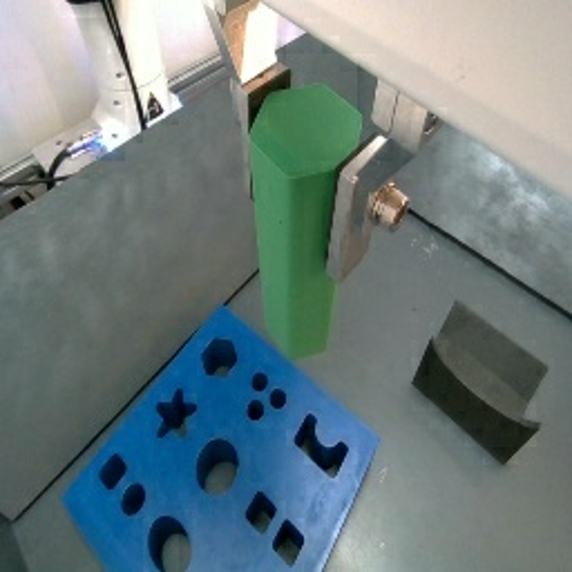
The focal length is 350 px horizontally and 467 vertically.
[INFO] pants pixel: no pants in view
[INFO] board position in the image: 215,452
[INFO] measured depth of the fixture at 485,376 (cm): 45
